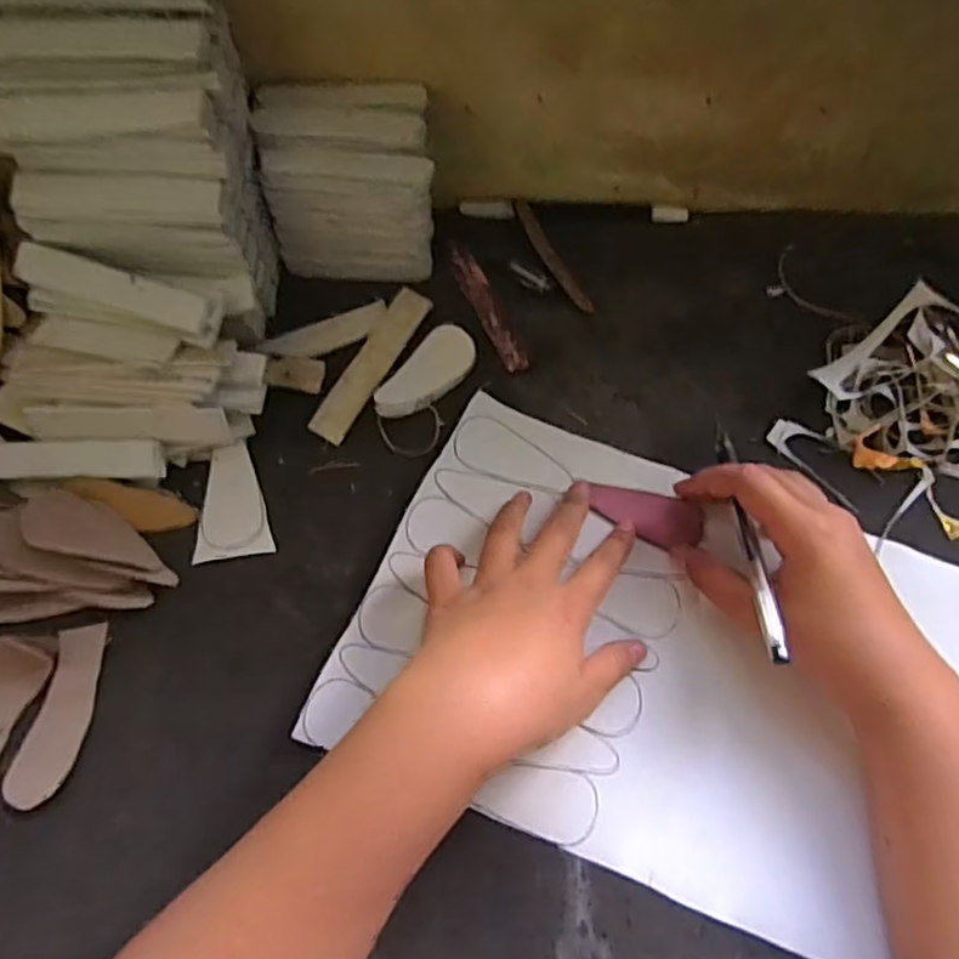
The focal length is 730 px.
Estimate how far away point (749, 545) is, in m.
0.348
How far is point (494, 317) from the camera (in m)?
0.450
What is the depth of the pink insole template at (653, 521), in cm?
40.0
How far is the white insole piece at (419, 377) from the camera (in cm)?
42.4
